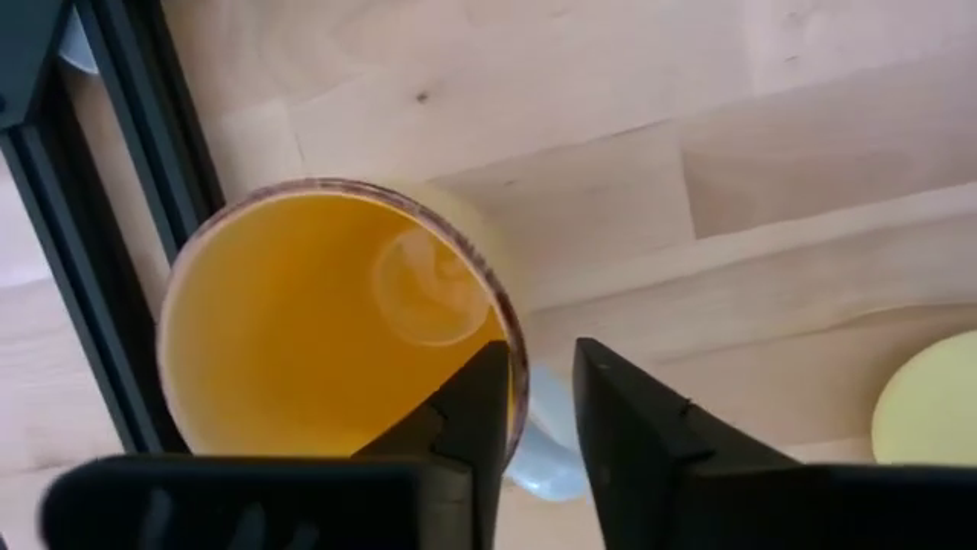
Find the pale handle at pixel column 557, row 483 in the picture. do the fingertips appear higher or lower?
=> higher
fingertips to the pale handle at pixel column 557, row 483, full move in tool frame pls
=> 7 mm to the right, then 42 mm down, then 10 mm forward
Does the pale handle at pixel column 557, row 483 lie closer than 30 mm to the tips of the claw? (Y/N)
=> N
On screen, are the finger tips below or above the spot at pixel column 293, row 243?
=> below
